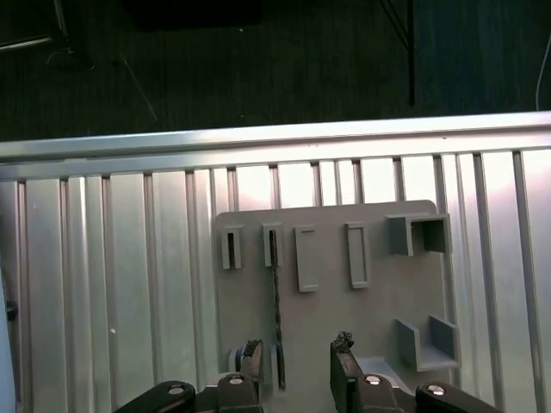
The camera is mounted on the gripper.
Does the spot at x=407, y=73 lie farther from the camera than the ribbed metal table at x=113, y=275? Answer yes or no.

Yes

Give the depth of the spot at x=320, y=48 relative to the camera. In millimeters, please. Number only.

1205

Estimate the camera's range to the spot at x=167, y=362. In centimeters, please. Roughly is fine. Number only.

31

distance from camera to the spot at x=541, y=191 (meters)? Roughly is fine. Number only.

0.33

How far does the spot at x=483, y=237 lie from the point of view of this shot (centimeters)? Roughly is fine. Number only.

33

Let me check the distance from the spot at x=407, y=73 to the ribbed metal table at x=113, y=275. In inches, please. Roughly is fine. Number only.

48

